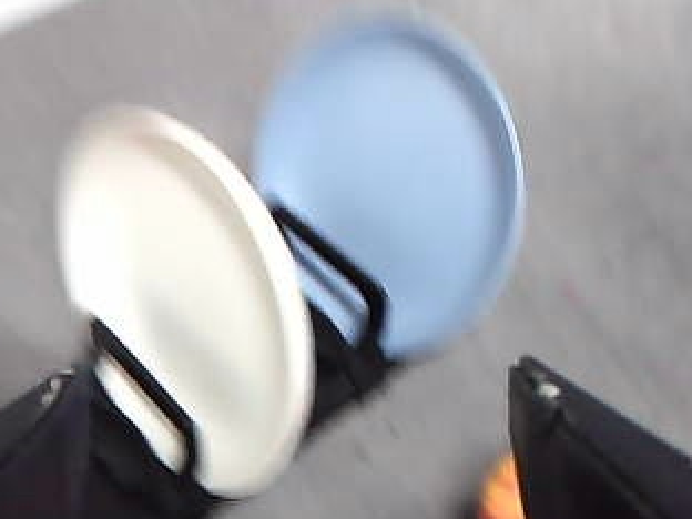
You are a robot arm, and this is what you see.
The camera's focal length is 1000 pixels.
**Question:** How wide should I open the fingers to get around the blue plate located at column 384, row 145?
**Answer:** Approx. 193mm

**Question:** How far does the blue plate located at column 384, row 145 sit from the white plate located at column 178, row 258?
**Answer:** Approx. 152mm

